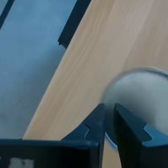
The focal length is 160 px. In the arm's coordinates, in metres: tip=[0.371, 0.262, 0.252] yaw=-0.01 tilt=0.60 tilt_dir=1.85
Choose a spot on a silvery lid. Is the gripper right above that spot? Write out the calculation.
Silvery lid: at (148, 103)
Where the gripper would land: (117, 114)
Gap right in the picture ≈ 0.027 m
Gap up in the picture ≈ 0.004 m
Picture right, in the arm's axes = (cos(yaw), sin(yaw)) = (cos(-0.01), sin(-0.01)) = (1.000, -0.010)
Picture up, in the arm's axes = (-sin(yaw), cos(yaw)) = (0.010, 1.000)
Move = gap right · picture right + gap up · picture up = 0.027 · (1.000, -0.010) + 0.004 · (0.010, 1.000) = (0.027, 0.004) m
Goal = tip + move = (0.371, 0.262) + (0.027, 0.004) = (0.398, 0.266) m
Length of the move = √(0.027² + 0.004²) = 0.027 m
Lined up (within 0.02 m)? 0.027 ≥ 0.02, so no
